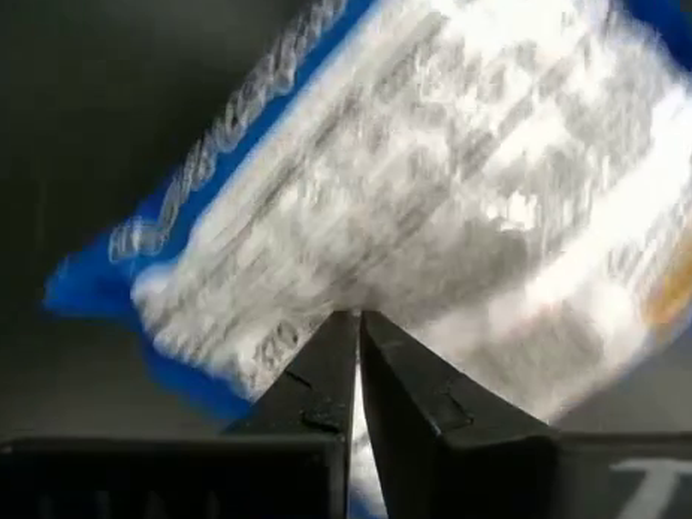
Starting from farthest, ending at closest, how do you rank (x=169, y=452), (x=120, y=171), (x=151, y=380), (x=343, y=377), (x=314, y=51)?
1. (x=151, y=380)
2. (x=120, y=171)
3. (x=314, y=51)
4. (x=343, y=377)
5. (x=169, y=452)

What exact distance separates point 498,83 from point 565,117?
0.016 metres

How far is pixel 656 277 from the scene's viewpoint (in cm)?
11.6

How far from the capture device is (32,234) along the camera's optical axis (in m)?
0.149

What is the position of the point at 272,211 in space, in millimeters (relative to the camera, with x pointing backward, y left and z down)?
(-106, 16, -11)

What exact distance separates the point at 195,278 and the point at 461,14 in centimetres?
8.1

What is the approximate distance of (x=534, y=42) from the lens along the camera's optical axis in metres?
0.097

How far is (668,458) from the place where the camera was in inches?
1.42

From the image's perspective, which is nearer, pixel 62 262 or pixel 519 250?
pixel 519 250

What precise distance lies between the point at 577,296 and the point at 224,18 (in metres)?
0.112

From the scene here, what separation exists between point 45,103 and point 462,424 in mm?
141

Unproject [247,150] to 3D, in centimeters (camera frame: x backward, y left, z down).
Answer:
(-10.5, 2.2, -2.4)

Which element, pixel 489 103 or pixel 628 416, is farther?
pixel 628 416

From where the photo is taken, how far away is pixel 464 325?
4.66 inches

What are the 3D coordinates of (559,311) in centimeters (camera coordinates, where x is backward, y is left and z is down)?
(-11.7, -5.0, 1.2)

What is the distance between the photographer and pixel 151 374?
0.531 feet

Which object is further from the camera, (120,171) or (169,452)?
(120,171)

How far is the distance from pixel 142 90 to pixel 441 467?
123 millimetres

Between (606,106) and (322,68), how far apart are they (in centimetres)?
5.9

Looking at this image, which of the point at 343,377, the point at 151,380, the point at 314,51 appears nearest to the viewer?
the point at 343,377

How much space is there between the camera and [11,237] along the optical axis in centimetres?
15.0

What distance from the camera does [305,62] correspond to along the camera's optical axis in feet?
0.325

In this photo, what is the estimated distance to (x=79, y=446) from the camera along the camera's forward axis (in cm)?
3.4
